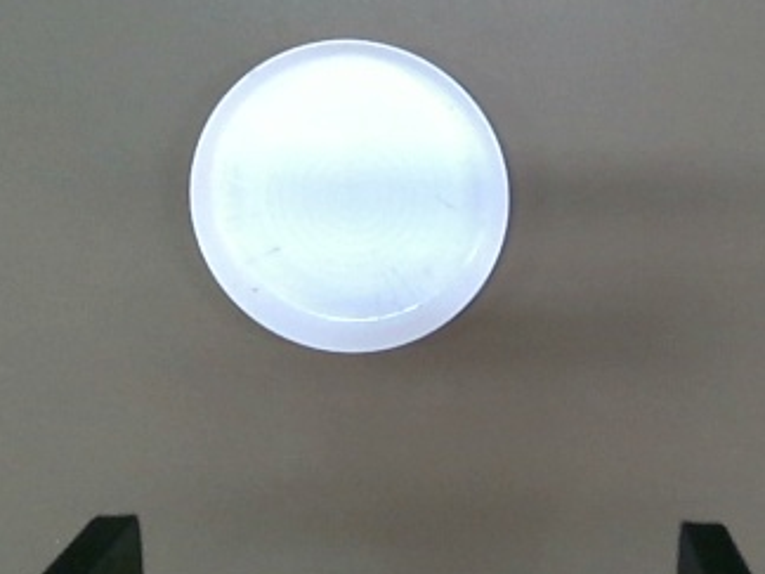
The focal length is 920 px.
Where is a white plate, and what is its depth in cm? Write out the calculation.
Position in the image: (348, 183)
Opposite edges: (192, 196), (508, 196)
Size in pixels = 508 - 192 = 316 px
True size ≈ 18.4 cm
Distance = focal length × true size / size in pixels = 920 × 18.4 / 316 = 53.6 cm
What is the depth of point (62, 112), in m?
0.534
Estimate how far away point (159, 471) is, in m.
0.577
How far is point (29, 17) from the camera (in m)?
0.523
